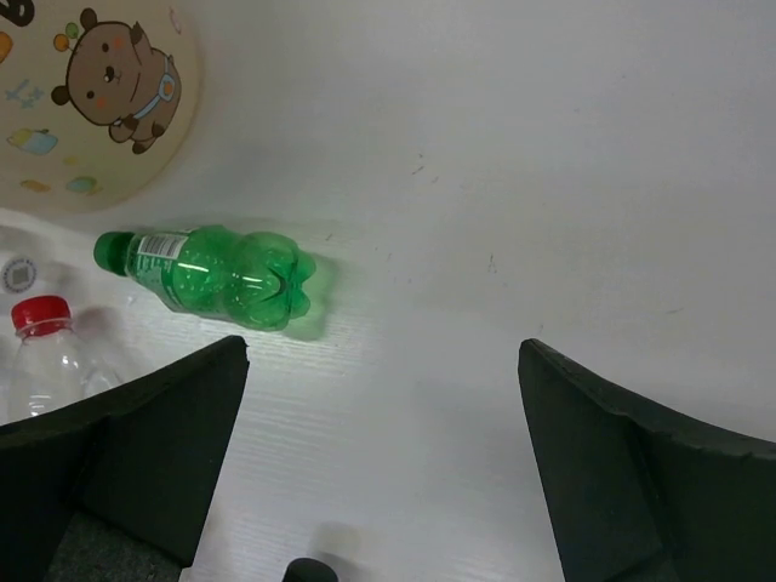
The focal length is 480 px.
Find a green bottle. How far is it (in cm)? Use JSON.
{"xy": [209, 272], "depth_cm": 28.3}
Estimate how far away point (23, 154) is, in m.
0.266
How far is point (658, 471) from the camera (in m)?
0.068
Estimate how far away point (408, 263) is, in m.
0.331
